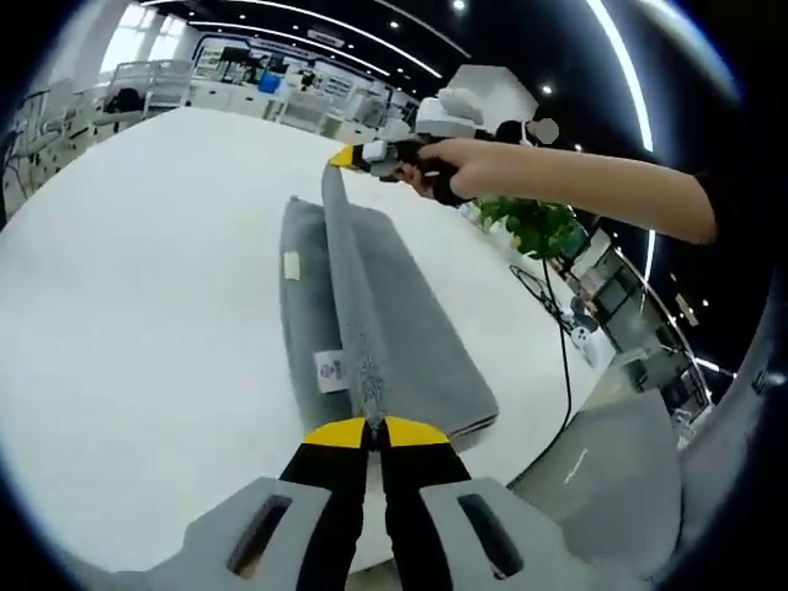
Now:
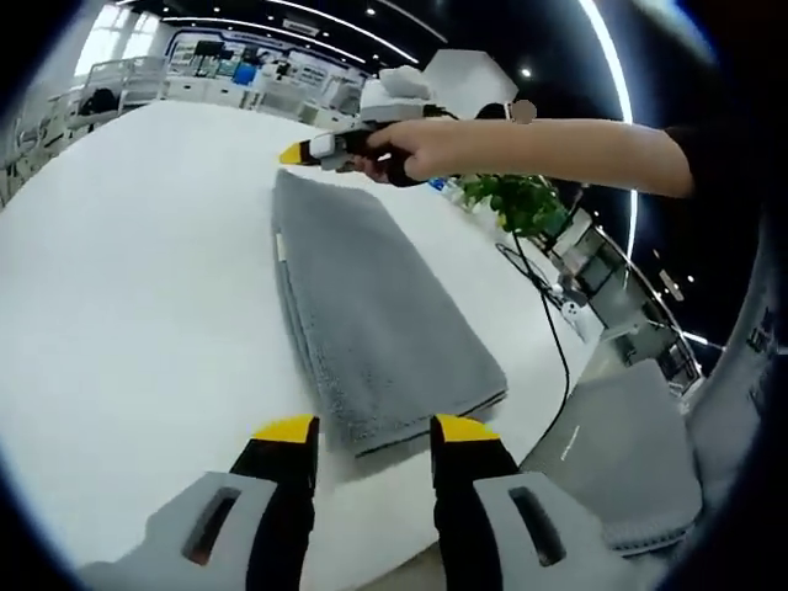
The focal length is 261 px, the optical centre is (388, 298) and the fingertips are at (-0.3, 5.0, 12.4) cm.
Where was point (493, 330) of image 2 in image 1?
[495, 355]
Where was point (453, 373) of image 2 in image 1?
[446, 397]
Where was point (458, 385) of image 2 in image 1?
[448, 408]
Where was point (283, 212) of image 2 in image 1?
[292, 234]
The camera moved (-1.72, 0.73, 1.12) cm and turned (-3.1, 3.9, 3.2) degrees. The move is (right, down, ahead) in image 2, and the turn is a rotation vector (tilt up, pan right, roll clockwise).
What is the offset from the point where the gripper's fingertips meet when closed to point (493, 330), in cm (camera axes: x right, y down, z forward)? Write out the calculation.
Same point in image 1: (495, 355)
Lens distortion: too large to triangulate
Depth by eye ~ 34.5 cm
Right of the camera ~ 14.7 cm
Down from the camera ~ 4.5 cm
From the fingertips = (right, down, depth) - fingertips = (14.7, 4.5, 34.5) - (-0.3, 5.0, 12.4) = (15.0, -0.5, 22.1) cm
Is that point where the fingertips would close? no
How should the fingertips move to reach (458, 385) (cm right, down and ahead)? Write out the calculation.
Same point in image 1: (448, 408)
Lens distortion: small
Without the rotation = (448, 408) rotated by (3.1, -3.9, -3.2) degrees = (434, 387)
Disparity in x = 434 - 458 = -24 px
Pixels from centre = 434 - 388 = 46 px
Depth = (focal length * move right - pixels from centre * move ahead) / disparity = (261 * (-1.72) - 46 * 1.12) / (-24) = (-448.92 - 51.52) / (-24) = -500.44 / (-24) = 20.9 cm
Right of the camera ~ 6.0 cm
Down from the camera ~ 7.4 cm
From the fingertips = (right, down, depth) - fingertips = (6.0, 7.4, 20.9) - (-0.3, 5.0, 12.4) = (6.3, 2.4, 8.5) cm
Is that point where the fingertips would close? no
